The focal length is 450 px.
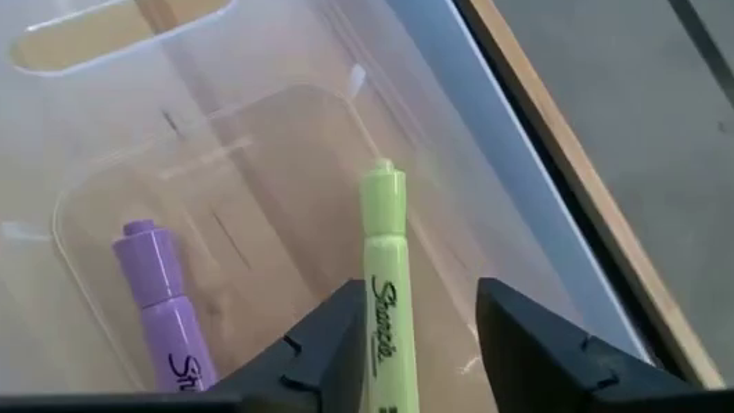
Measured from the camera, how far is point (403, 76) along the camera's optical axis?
187 millimetres

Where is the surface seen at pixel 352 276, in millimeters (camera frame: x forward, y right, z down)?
(172, -5, 27)

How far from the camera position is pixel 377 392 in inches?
5.78

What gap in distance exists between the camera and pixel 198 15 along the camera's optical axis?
17.9 centimetres

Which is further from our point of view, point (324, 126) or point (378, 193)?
point (324, 126)

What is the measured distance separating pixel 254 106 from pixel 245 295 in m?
0.072

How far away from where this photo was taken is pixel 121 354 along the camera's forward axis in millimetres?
155

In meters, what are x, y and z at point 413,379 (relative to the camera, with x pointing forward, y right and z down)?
(0.151, 0.016, 0.059)

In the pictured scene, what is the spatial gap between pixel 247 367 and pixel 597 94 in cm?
21.3

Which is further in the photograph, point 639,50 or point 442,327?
point 639,50

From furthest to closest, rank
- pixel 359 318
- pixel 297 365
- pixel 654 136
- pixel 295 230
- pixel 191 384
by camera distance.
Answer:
pixel 654 136, pixel 295 230, pixel 191 384, pixel 359 318, pixel 297 365

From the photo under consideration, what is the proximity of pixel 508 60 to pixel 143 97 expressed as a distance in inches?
5.70

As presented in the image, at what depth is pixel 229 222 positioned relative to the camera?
0.168m

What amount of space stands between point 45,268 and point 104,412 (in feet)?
0.493

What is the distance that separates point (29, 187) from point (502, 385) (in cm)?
16.6

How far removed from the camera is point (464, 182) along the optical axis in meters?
0.186

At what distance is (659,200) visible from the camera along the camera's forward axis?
0.704 ft

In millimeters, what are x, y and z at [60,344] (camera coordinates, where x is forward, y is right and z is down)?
(152, -103, 46)

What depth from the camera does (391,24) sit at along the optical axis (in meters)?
0.192

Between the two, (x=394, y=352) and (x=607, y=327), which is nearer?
(x=394, y=352)

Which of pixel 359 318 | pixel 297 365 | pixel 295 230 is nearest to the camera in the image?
pixel 297 365

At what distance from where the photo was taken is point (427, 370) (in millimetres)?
171

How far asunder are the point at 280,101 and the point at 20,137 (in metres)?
0.091
